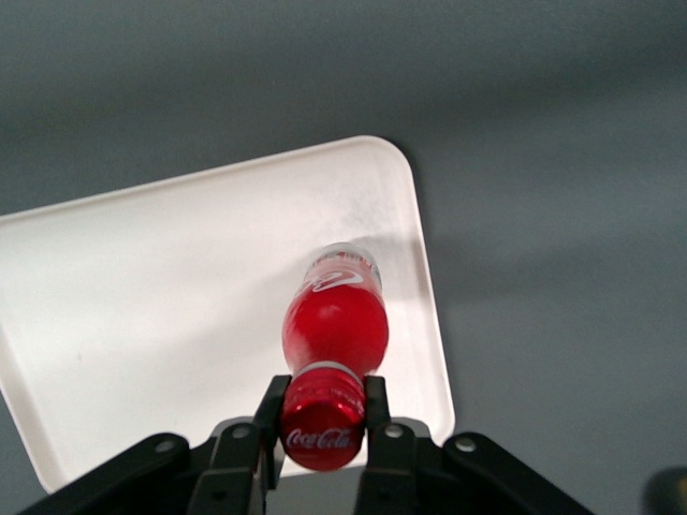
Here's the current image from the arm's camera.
At which pixel can you see a bottle, and how far away, in cm? If it isn't there, say "N/A".
(334, 321), 17.3 centimetres

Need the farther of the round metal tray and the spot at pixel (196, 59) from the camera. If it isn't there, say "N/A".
N/A

Where in the image can you see the tray? If it isn't there, say "N/A".
(161, 302)

